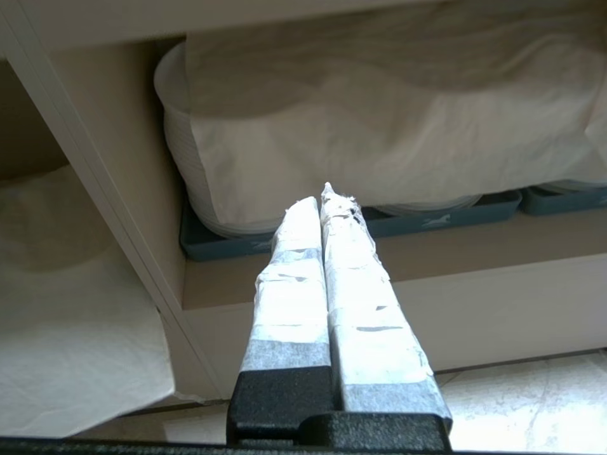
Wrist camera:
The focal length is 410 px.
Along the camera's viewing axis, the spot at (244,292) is 56.1 cm out.
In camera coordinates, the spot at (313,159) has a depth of 48.0 cm.
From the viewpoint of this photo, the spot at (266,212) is 54.7 cm away.
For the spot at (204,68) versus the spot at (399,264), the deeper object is the spot at (399,264).
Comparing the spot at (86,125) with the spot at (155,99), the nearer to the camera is the spot at (86,125).
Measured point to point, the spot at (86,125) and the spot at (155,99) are 19.2 cm apart.
